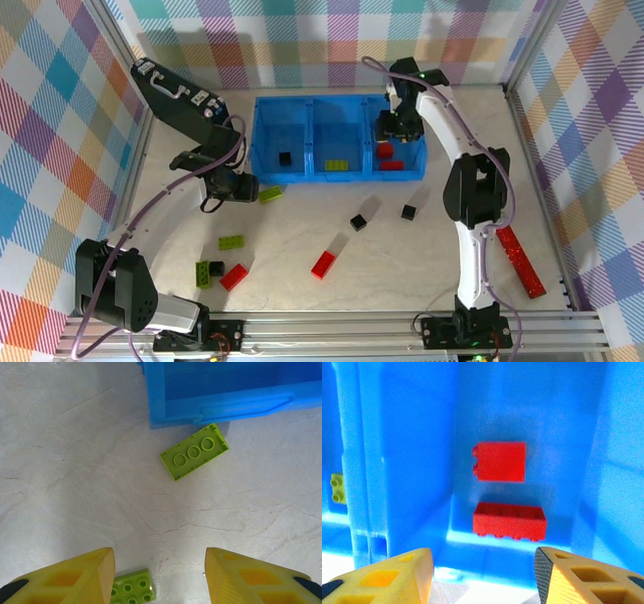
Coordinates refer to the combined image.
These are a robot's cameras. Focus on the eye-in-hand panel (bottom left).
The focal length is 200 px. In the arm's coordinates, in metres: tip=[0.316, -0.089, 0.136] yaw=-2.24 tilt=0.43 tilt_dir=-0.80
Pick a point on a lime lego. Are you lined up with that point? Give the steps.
Lime lego: at (194, 452)
Going straight down, the gripper lands at: (152, 514)
Offset right in the picture ≈ 0.043 m
Offset up in the picture ≈ 0.063 m
Picture right, in the arm's axes = (cos(yaw), sin(yaw)) = (cos(-2.24), sin(-2.24)) = (-0.620, -0.784)
Picture up, in the arm's axes = (-sin(yaw), cos(yaw)) = (0.784, -0.620)
Move = offset right × picture right + offset up × picture up = 0.043 × (-0.620, -0.784) + 0.063 × (0.784, -0.620) = (0.023, -0.073) m
Goal = tip + move = (0.316, -0.089) + (0.023, -0.073) = (0.339, -0.162) m
Distance to move = √(0.023² + (-0.073)²) = 0.077 m
Lined up (within 0.02 m)? 0.077 ≥ 0.02, so no
